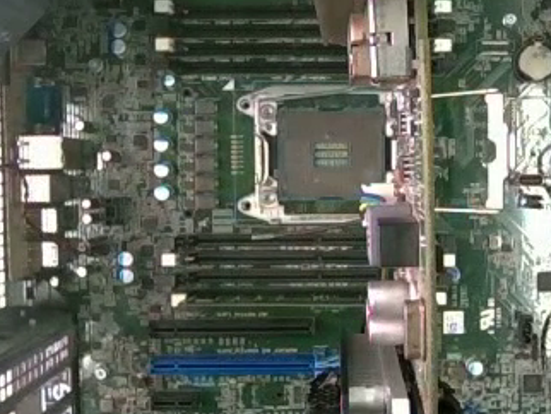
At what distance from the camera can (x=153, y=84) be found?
379mm

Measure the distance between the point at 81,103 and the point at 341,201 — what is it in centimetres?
15.3

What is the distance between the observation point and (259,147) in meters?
0.373

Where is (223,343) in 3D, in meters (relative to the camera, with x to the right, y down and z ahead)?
(-0.028, 0.076, 0.381)

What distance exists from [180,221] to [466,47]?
0.185m

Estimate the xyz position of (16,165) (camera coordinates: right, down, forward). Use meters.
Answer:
(-0.130, -0.021, 0.357)

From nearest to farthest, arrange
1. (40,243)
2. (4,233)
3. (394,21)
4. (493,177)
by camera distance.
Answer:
(394,21)
(493,177)
(4,233)
(40,243)

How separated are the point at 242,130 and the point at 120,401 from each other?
0.166 meters

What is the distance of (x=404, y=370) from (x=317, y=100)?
256mm

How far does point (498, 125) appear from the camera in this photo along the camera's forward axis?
31.6 cm

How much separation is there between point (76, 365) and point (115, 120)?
13.8 centimetres

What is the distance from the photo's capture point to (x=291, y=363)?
37.5cm

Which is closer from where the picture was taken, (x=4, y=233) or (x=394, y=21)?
(x=394, y=21)

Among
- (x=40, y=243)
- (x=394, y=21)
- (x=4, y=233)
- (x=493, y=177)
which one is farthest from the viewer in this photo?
(x=40, y=243)

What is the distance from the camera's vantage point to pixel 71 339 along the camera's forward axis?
38.3cm

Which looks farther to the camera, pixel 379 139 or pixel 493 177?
pixel 379 139

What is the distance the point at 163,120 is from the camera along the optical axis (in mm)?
371

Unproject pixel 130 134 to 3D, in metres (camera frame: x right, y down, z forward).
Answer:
(-0.078, -0.040, 0.381)

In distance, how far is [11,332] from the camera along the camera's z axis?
341 mm

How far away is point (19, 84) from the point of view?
364mm

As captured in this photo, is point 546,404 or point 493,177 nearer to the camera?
point 493,177

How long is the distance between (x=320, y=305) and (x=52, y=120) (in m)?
0.177

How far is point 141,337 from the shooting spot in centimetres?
38.7
